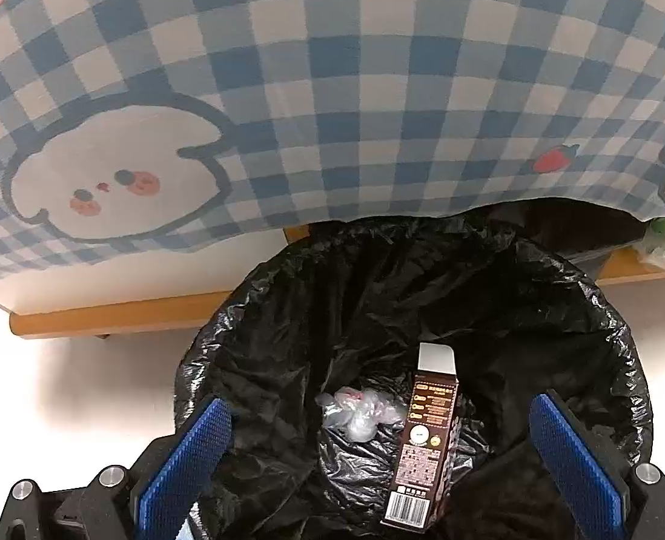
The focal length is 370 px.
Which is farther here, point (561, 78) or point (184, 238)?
point (184, 238)

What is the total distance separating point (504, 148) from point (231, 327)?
166mm

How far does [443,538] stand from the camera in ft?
0.839

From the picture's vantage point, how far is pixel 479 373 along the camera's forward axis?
1.024ft

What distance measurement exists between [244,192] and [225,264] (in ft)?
0.403

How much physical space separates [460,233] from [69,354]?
0.592m

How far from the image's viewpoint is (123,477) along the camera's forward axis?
0.066 m

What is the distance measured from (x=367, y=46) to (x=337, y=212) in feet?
0.303

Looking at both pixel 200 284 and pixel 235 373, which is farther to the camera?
pixel 200 284

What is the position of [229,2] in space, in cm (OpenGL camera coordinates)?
(-3.0, 7.1, -7.8)

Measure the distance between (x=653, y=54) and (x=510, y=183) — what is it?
9.7 cm

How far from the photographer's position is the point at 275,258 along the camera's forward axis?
22.0cm

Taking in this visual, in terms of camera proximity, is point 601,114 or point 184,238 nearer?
point 601,114

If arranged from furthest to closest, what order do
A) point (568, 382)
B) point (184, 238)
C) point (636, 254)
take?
point (636, 254) → point (568, 382) → point (184, 238)

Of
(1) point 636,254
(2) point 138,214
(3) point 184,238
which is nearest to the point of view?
(2) point 138,214

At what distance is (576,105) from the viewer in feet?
0.359

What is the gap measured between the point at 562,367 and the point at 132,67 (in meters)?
0.282

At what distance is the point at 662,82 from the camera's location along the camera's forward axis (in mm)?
90

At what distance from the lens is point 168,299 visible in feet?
1.049

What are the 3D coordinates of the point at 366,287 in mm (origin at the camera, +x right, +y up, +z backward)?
(23, -12, -258)

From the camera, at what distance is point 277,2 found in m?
0.080

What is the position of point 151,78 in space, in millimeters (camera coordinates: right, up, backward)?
(-58, 60, -96)

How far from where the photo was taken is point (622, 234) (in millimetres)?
255
